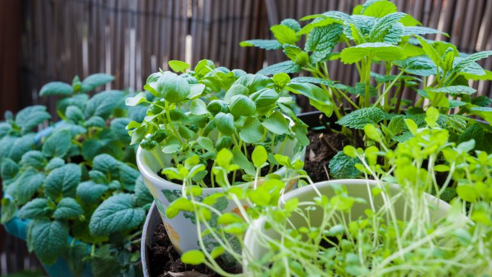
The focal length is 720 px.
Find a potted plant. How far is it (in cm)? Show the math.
Position in the image: (211, 131)
Edge pixels: (143, 175), (312, 84)
Size in pixels = √((312 − 143)² + (175 − 84)²) = 192 px
Physical size ≈ 13.7 cm
Distance = focal length × physical size ÷ size in pixels = 720 × 13.7 ÷ 192 = 51.4 cm
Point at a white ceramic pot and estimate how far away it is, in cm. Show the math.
Position in the image: (329, 192)
Edge pixels: (246, 231), (448, 204)
Size in pixels = √((448 − 246)² + (231 − 204)²) = 204 px
Physical size ≈ 13.7 cm
Distance = focal length × physical size ÷ size in pixels = 720 × 13.7 ÷ 204 = 48.4 cm
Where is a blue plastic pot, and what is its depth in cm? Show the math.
Position in the image: (60, 262)
Edge pixels: (8, 222), (91, 276)
Size in pixels = √((91 − 8)² + (276 − 222)²) = 99 px
Physical size ≈ 10.6 cm
Distance = focal length × physical size ÷ size in pixels = 720 × 10.6 ÷ 99 = 77.1 cm
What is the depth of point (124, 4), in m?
1.05
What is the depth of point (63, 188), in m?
0.73
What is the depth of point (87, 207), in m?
0.74
